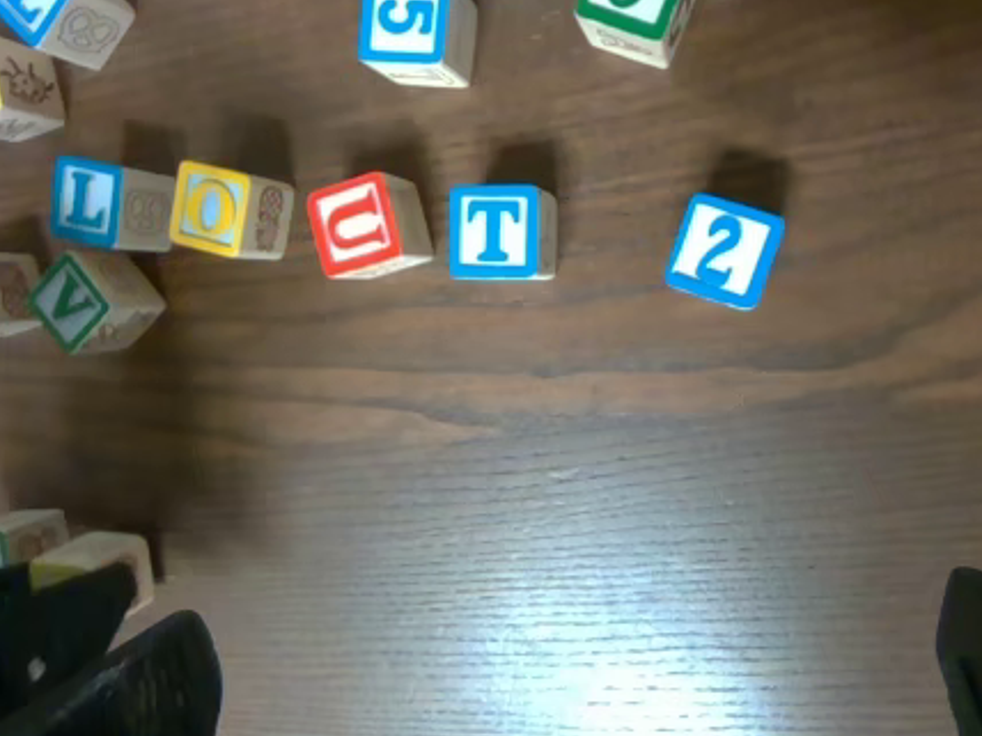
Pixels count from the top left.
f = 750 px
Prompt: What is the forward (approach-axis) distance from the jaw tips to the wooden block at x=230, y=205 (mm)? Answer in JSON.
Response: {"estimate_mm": 194}

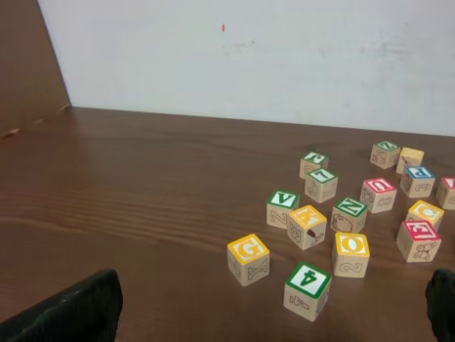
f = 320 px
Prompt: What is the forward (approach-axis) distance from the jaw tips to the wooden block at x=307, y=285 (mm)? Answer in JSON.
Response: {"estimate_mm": 122}

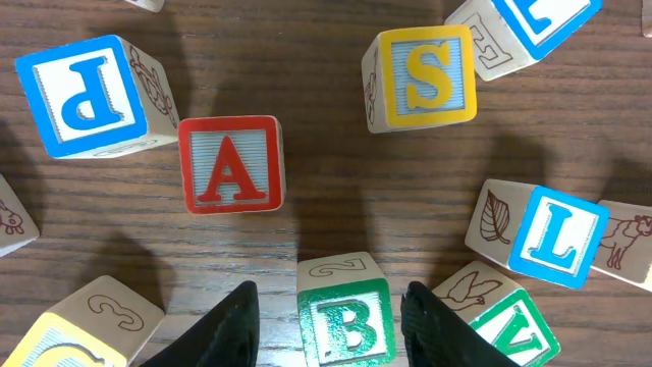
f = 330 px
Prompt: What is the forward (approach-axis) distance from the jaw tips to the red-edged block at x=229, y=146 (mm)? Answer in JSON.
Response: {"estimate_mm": 23}

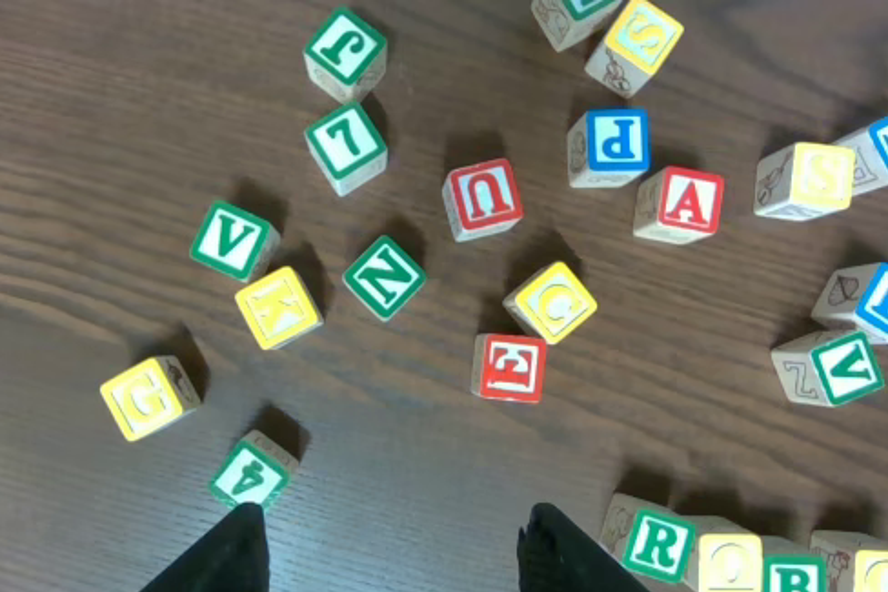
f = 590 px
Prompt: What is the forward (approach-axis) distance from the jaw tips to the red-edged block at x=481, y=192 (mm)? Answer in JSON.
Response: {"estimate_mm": 209}

